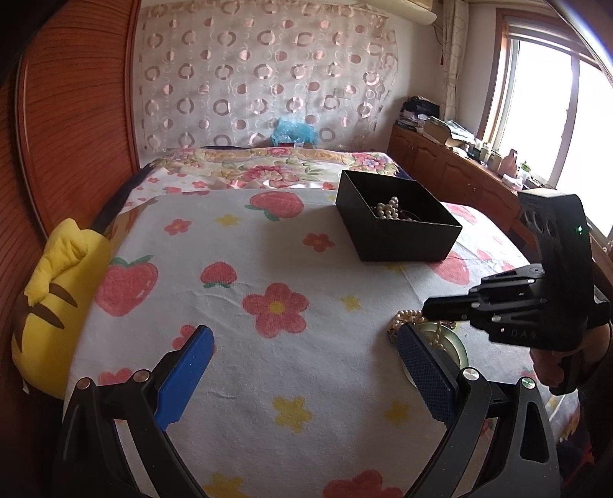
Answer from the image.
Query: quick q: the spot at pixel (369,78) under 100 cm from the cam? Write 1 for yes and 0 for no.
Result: 0
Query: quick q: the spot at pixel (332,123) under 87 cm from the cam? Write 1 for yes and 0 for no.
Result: 0
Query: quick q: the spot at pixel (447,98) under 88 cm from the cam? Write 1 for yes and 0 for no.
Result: 0
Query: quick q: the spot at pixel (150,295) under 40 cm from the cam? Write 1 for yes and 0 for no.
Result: 1
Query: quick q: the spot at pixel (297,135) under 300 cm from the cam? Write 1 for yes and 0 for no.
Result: 1
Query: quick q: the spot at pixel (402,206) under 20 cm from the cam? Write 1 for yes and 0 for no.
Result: 0
